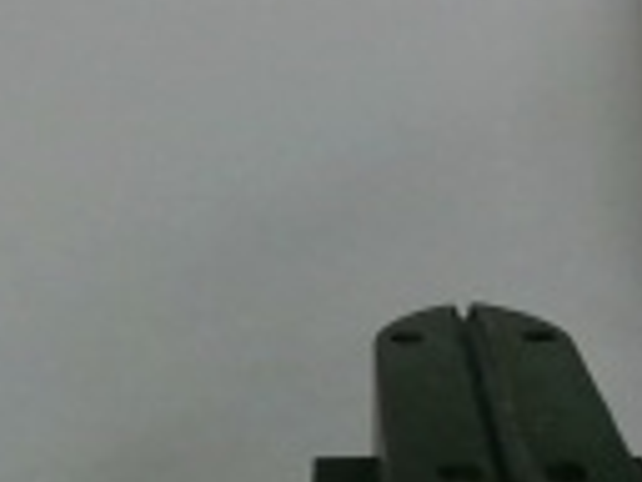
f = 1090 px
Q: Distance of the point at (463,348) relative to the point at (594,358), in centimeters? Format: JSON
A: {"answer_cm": 6.3}
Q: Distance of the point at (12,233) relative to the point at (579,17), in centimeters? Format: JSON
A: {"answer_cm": 10.9}
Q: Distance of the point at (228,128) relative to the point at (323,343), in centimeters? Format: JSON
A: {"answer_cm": 4.8}
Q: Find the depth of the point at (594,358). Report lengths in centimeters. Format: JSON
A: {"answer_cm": 16.5}
